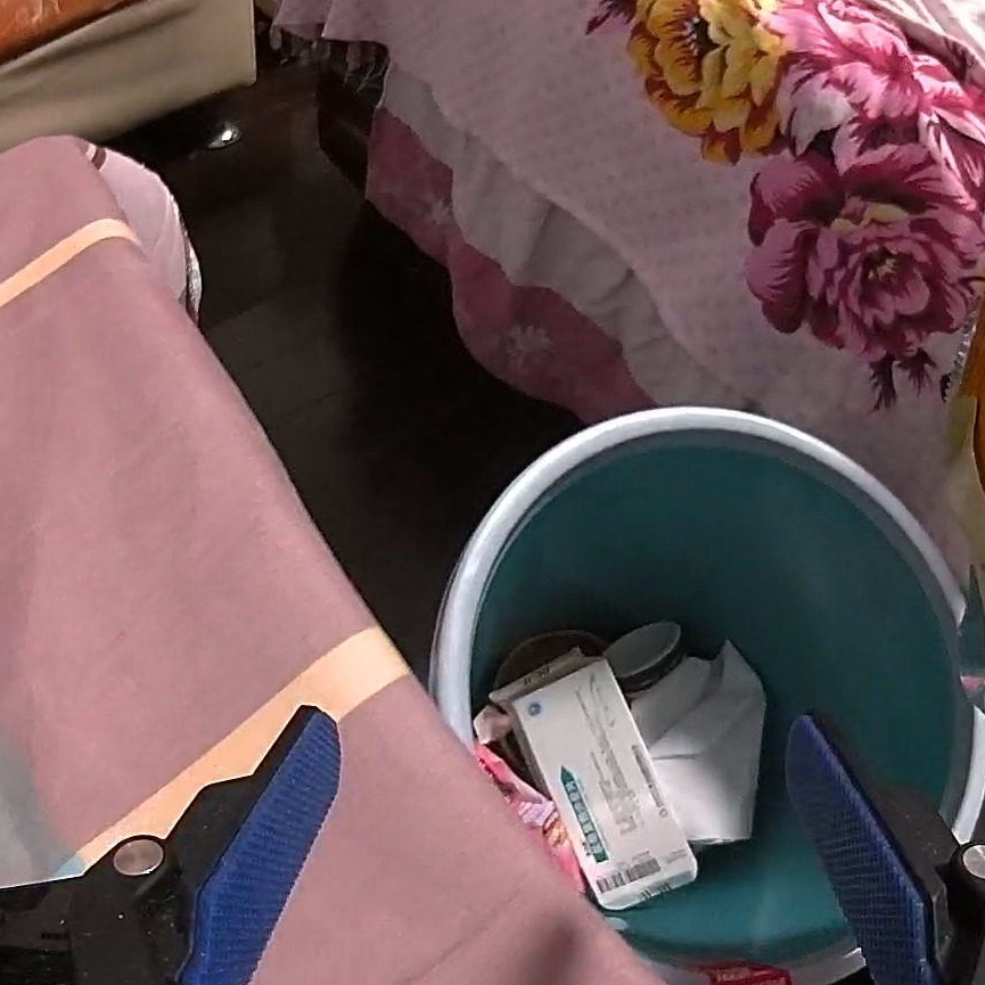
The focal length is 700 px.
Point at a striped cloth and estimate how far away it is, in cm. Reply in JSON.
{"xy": [9, 541], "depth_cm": 15.7}
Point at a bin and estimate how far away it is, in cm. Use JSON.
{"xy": [465, 598], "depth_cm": 22.9}
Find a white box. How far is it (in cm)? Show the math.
Pixel: (607, 780)
Endpoints: (556, 806), (651, 757)
Span in the image = √((651 - 556)² + (806 - 757)²) = 107 px
Real span ≈ 5.8 cm
Distance = focal length · real span / span in the image = 700 · 5.8 / 107 = 37.9 cm
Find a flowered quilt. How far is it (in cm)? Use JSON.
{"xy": [863, 199], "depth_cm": 26.6}
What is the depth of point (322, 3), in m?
0.462
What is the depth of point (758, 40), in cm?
26.6
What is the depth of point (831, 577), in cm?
33.2
